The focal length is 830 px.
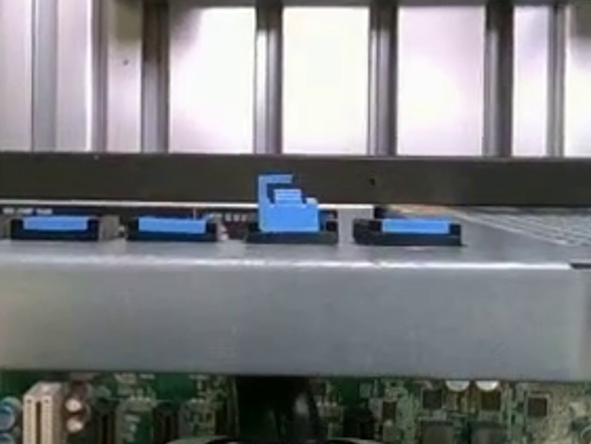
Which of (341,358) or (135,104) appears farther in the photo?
(135,104)

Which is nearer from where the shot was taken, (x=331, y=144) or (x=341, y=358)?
(x=341, y=358)

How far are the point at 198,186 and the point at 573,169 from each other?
121mm

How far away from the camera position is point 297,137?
0.287 meters

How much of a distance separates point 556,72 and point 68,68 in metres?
0.169

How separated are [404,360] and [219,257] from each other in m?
0.030

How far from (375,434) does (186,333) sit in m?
0.171

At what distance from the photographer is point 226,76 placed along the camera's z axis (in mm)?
285

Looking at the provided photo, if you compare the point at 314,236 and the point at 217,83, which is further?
the point at 217,83

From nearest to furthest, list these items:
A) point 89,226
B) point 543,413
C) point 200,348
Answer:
point 200,348 → point 89,226 → point 543,413

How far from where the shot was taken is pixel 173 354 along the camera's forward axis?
117mm

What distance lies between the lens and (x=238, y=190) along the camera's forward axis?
0.272 metres

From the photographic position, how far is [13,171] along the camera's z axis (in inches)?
10.58

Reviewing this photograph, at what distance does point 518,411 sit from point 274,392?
6.20 inches

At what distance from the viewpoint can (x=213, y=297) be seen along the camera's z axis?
11.7cm

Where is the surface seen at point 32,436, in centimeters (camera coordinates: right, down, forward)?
(-8.4, 6.8, 25.9)

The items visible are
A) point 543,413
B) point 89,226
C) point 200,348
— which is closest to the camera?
point 200,348

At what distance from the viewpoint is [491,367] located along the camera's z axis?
12.0cm

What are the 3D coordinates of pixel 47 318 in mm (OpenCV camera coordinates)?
(-35, 14, 116)

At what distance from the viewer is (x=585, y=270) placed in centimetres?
12.0

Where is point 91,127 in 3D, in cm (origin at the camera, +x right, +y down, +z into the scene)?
(-7.2, -3.3, 28.3)

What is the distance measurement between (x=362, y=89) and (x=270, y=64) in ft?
0.109

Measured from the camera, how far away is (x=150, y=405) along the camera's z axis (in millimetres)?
272
